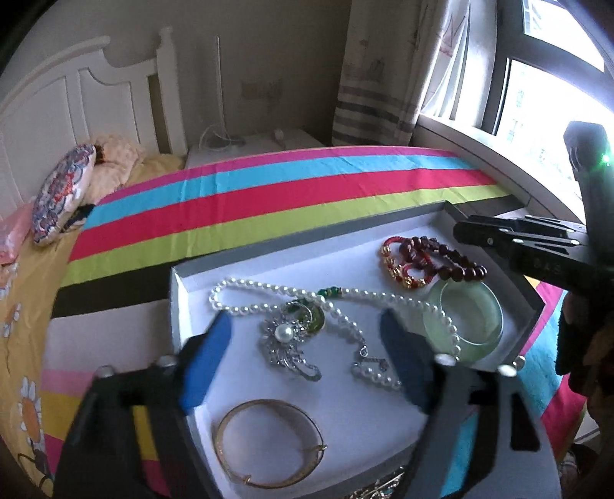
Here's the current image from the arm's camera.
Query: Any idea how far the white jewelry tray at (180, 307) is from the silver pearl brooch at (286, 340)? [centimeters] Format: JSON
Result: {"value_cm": 7.7}
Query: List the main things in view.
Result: Jewelry, tray, striped cloth, bed, pillows, curtain, window, gripper
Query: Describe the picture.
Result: A robot gripper is over a white tray of necklaces, bangles and other jewelry on a colorful striped cloth, with a bed and a window in the background.
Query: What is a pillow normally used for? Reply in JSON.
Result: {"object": "pillow", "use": "supporting the head while resting or sleeping"}
